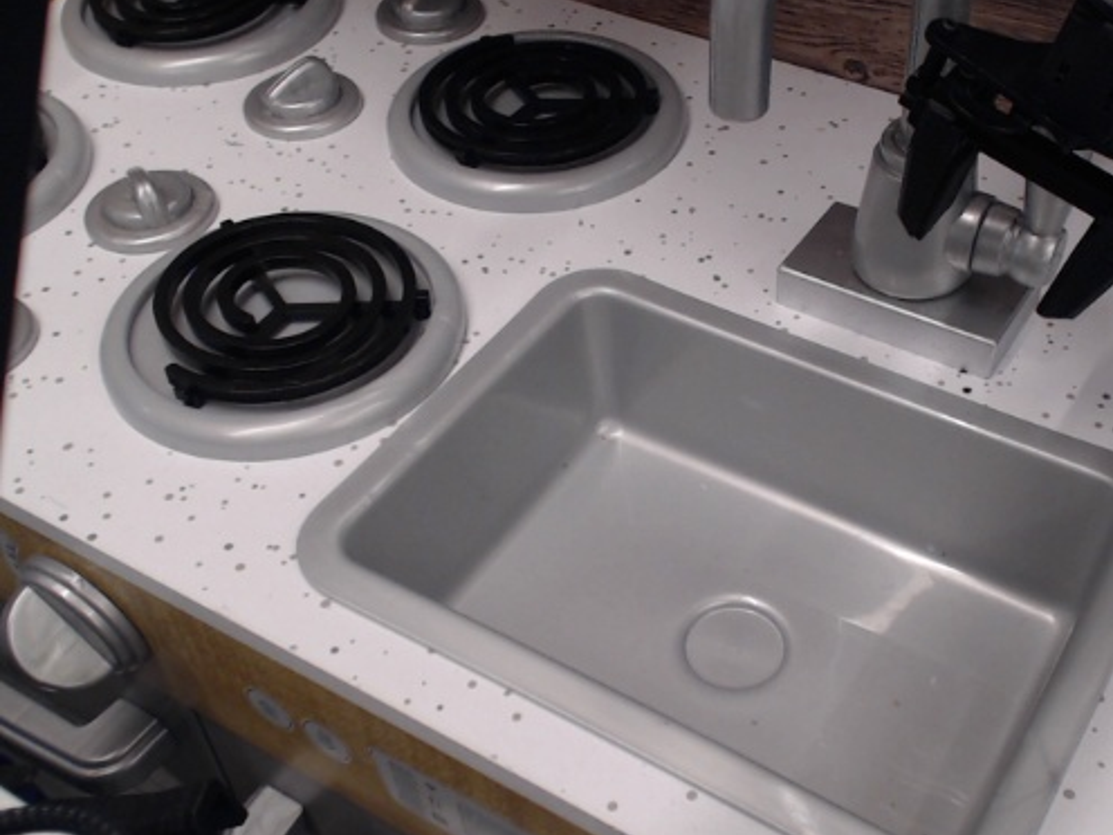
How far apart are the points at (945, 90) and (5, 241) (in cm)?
32.8
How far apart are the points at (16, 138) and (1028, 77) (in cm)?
33.0
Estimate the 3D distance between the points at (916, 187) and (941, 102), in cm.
3.2
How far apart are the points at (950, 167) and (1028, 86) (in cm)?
3.7
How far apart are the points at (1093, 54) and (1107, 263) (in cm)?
6.8
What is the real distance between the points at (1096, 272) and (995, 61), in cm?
7.2
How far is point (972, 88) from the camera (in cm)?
41.7
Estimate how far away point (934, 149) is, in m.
0.424
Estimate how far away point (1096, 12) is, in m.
0.364
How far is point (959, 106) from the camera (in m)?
0.416
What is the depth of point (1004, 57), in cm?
41.1
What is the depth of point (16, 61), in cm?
12.5
